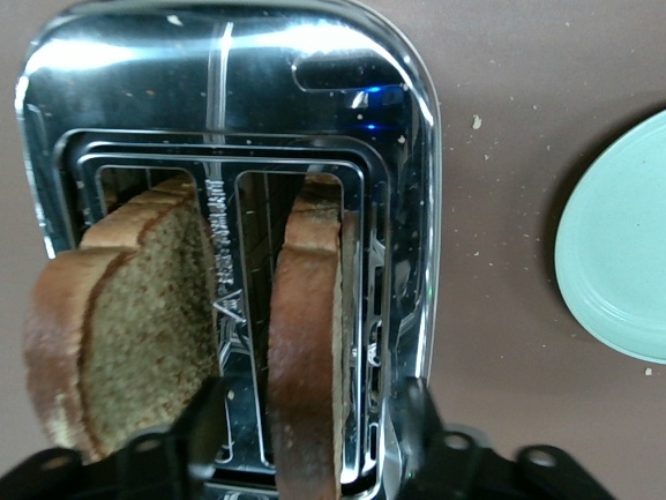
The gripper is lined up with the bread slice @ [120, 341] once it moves 64 mm to the left and 26 mm up.
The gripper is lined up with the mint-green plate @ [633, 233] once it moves 216 mm to the right and 45 mm up.
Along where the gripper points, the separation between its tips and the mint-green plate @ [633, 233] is 155 mm.
